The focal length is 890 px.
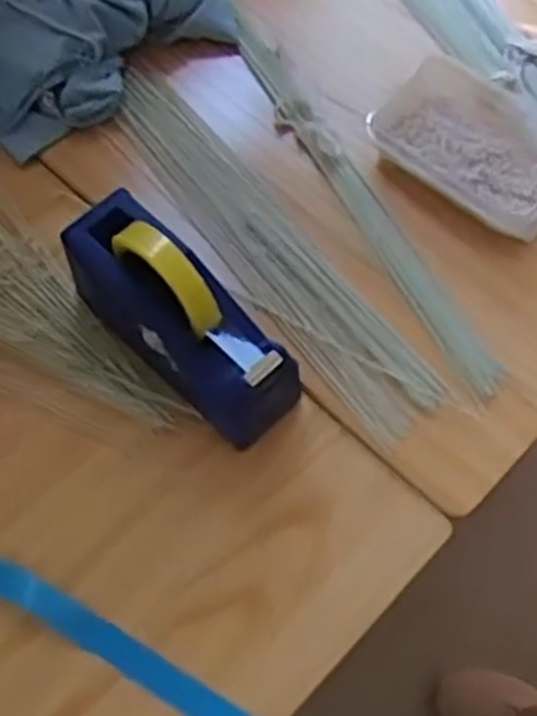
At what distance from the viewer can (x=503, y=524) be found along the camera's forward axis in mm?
1164

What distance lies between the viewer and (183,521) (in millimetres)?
690

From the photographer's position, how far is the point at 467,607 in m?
1.143

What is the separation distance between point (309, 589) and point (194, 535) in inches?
3.87

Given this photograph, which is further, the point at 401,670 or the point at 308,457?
the point at 401,670

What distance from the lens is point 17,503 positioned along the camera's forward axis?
2.237ft

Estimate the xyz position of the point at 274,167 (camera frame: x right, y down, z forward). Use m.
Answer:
(0.006, -0.172, 0.820)

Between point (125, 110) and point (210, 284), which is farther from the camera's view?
point (125, 110)

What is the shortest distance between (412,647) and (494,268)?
57.3 centimetres

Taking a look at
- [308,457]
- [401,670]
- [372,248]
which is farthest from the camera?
[401,670]

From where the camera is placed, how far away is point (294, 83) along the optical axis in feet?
2.805

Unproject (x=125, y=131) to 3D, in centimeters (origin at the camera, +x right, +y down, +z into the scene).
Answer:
(-12.9, -20.4, 82.7)

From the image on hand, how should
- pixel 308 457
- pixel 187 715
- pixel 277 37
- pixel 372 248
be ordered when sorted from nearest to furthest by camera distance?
1. pixel 187 715
2. pixel 308 457
3. pixel 372 248
4. pixel 277 37

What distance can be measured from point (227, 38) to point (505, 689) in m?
0.825

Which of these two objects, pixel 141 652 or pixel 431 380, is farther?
pixel 431 380

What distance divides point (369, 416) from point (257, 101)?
0.331 m

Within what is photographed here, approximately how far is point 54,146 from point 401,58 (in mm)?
337

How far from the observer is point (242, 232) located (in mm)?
782

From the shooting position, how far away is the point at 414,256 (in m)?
0.783

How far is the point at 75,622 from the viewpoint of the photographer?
652 mm

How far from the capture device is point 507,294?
2.513 feet

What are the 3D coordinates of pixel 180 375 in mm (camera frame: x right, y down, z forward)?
(-68, 14, 692)

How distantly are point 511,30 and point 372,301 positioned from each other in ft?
1.075
